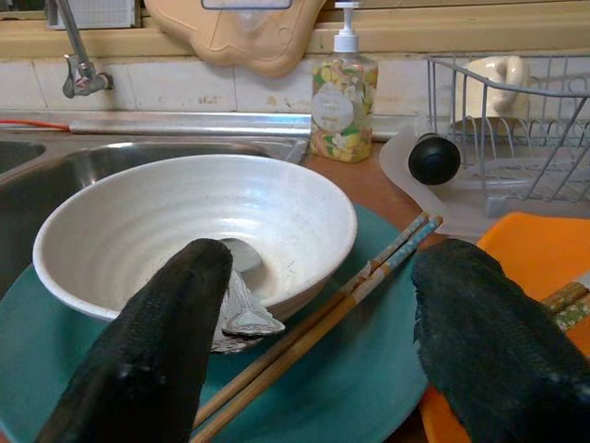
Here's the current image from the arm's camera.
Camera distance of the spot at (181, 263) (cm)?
around 8.2 centimeters
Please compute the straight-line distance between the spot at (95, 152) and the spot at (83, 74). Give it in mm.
around 131 millimeters
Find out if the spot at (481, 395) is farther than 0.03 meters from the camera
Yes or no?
yes
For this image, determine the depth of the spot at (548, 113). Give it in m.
around 0.513 meters
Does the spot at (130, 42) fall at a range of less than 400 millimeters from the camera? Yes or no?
no
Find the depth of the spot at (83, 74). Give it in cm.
around 59.3 centimeters
